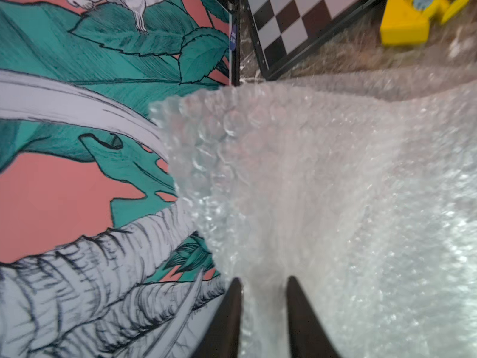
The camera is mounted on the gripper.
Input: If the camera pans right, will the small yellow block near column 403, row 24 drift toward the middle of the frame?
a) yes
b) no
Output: a
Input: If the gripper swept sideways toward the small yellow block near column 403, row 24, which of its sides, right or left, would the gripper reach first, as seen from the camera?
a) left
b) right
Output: a
